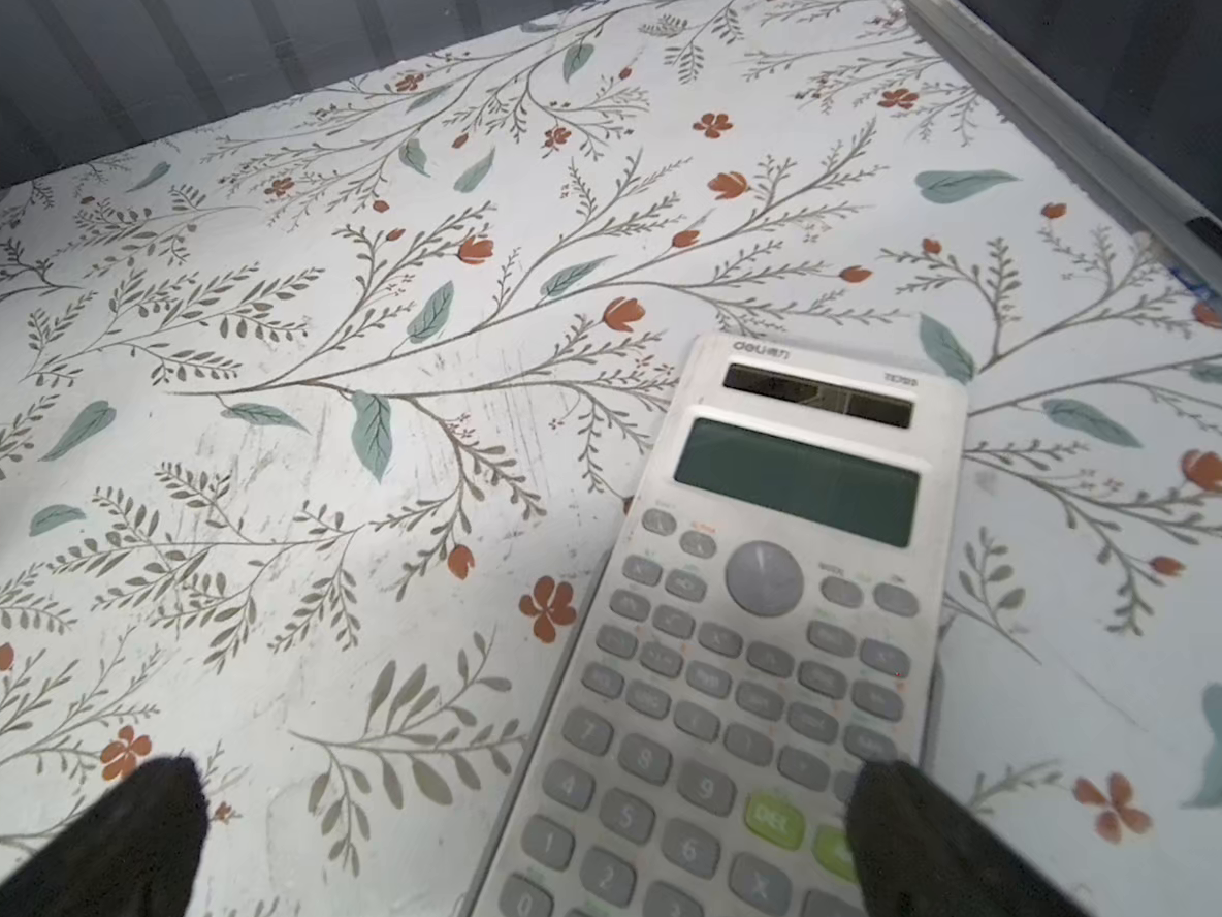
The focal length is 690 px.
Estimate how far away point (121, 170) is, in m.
0.406
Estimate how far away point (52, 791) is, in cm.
19.9
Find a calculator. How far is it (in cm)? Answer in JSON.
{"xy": [662, 899], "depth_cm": 14.4}
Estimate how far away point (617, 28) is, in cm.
38.4
